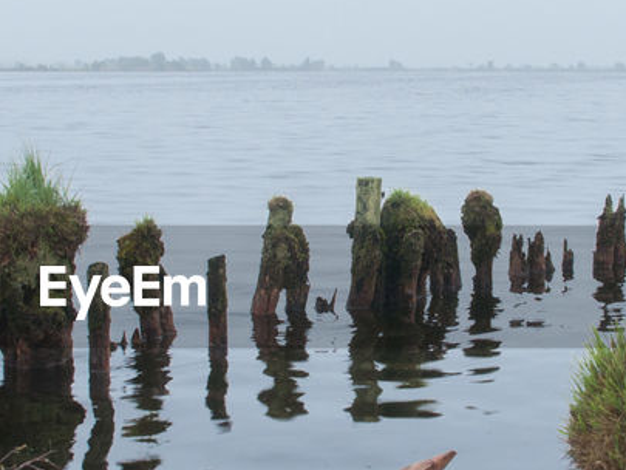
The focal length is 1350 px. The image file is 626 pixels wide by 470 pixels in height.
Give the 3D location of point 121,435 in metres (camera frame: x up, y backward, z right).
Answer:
(-2.19, -14.69, -2.09)

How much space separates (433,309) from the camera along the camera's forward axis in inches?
873

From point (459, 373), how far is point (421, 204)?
4.62 m

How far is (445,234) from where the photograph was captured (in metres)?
22.3

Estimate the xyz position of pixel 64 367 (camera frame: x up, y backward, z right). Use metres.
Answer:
(-1.72, -17.50, -3.23)

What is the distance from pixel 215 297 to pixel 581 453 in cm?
949

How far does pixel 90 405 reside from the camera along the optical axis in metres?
15.9

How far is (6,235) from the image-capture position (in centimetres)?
1651

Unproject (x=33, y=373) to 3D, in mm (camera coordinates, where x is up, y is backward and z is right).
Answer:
(-1772, -17200, -3574)

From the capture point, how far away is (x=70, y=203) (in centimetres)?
1710

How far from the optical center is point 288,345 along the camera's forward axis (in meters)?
19.6

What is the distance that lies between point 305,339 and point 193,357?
1.91 metres

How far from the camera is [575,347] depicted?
19359 millimetres

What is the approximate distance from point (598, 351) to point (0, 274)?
31.5 ft

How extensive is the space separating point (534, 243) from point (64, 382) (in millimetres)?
10871

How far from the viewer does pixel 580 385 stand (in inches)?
398

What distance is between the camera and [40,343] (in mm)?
17417
